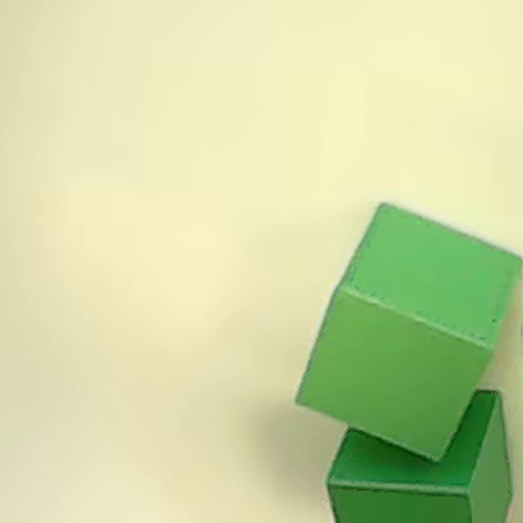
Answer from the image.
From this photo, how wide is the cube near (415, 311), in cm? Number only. 2.2
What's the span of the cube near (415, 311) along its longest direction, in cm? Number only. 3.1
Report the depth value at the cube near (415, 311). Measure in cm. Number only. 13.5
